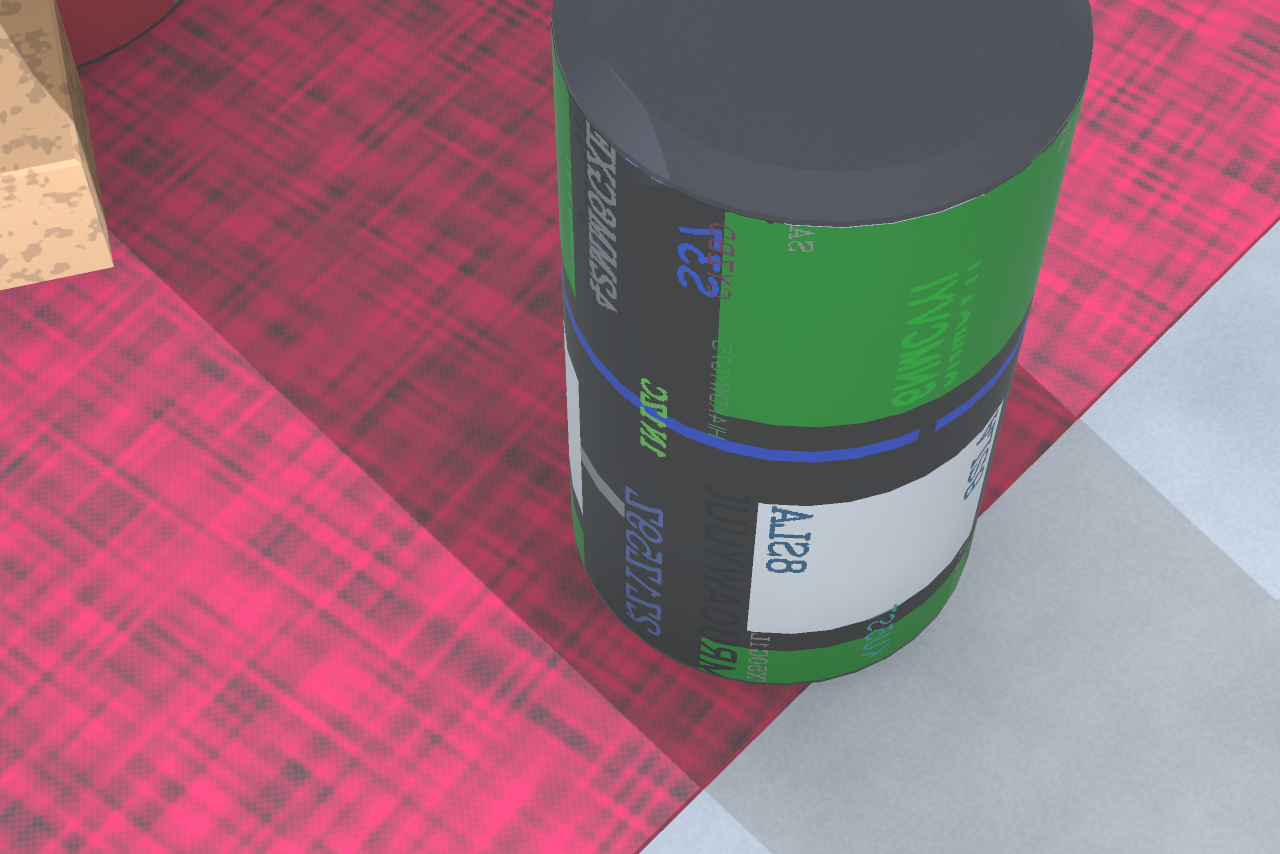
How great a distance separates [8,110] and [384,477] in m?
0.09

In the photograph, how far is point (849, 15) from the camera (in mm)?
260

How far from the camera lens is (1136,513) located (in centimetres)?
36.5

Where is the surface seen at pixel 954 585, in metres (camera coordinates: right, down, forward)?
(0.050, 0.025, 0.348)

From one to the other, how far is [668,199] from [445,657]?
120 millimetres

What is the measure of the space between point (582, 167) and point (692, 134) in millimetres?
22

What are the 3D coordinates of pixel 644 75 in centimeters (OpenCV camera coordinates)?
(0.1, -4.1, 25.5)

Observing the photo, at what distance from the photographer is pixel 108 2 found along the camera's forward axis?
40.8cm

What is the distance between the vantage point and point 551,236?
398mm

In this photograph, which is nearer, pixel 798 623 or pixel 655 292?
pixel 655 292

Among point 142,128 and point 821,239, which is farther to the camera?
point 142,128

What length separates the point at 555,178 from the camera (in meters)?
0.41

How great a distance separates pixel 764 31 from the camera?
0.848 ft

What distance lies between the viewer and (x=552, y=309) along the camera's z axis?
1.276 ft

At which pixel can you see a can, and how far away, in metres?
[798,305], 0.261 metres

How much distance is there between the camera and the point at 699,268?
260 millimetres

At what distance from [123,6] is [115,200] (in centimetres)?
3.9

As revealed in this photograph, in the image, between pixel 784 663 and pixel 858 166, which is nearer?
pixel 858 166
